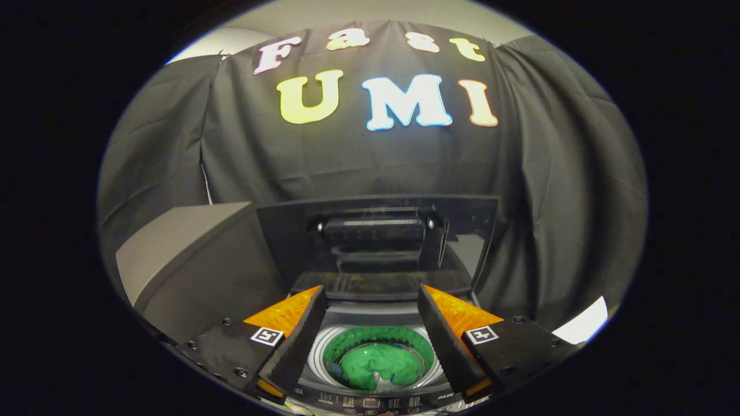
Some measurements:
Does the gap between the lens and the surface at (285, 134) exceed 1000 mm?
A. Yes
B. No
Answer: B. No
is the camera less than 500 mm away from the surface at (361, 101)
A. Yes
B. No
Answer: B. No
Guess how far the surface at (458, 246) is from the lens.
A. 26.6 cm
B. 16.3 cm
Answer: A. 26.6 cm
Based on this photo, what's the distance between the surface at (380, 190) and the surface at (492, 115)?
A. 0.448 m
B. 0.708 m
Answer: B. 0.708 m
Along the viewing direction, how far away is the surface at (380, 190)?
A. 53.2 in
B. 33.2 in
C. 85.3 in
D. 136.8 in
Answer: B. 33.2 in
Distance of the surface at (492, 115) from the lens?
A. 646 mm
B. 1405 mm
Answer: A. 646 mm
